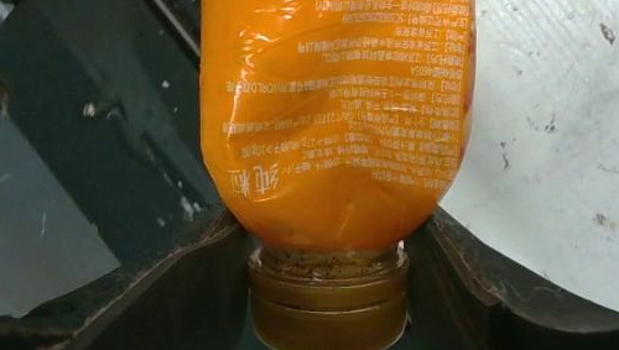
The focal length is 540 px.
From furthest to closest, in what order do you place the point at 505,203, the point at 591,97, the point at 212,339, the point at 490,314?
the point at 505,203 > the point at 591,97 > the point at 212,339 > the point at 490,314

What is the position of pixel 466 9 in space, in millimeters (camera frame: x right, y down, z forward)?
(33, -35, 110)

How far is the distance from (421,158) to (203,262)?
0.161 feet

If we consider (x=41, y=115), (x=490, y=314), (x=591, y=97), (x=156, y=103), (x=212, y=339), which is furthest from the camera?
(x=41, y=115)

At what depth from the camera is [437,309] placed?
0.325 ft

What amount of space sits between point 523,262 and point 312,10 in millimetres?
236

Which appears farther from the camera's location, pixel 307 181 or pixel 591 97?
pixel 591 97

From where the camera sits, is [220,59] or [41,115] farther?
[41,115]

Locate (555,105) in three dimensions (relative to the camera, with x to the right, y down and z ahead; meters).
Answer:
(0.127, -0.036, 0.269)

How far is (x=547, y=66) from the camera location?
10.49 inches

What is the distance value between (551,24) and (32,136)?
33.5cm

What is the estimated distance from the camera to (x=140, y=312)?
7.2cm

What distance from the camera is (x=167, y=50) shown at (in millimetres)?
332

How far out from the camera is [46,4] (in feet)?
1.149

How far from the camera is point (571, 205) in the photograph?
27.8cm

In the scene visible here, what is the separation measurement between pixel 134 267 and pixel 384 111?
0.183 ft

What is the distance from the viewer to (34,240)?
0.394 meters

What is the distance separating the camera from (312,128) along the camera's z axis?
0.109 meters

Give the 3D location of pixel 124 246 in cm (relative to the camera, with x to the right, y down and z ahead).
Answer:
(-12.3, 4.7, 37.0)

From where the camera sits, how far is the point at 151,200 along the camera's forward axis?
1.166 feet

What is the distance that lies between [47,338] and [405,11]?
8.7cm

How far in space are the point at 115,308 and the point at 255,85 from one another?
5.1cm

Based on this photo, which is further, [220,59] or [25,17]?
[25,17]
